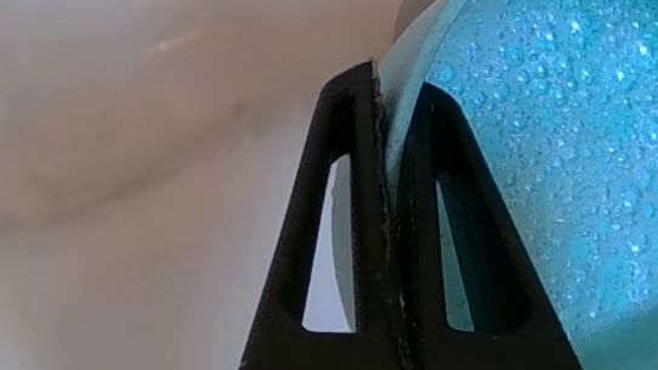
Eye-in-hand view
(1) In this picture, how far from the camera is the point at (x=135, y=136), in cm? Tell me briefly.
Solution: The depth of the point at (x=135, y=136) is 41.9 centimeters.
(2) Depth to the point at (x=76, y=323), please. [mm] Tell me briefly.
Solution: The point at (x=76, y=323) sits 426 millimeters from the camera.
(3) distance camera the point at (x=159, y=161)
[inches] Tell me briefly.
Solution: In camera coordinates, the point at (x=159, y=161) has a depth of 16.8 inches.
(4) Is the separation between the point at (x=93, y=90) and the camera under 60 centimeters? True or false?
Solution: True
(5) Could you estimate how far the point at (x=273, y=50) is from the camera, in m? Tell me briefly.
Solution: Along the camera's viewing axis, the point at (x=273, y=50) is 0.437 meters out.
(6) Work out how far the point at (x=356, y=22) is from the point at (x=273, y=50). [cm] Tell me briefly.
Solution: A string stretched from the point at (x=356, y=22) to the point at (x=273, y=50) would measure 4.9 centimeters.
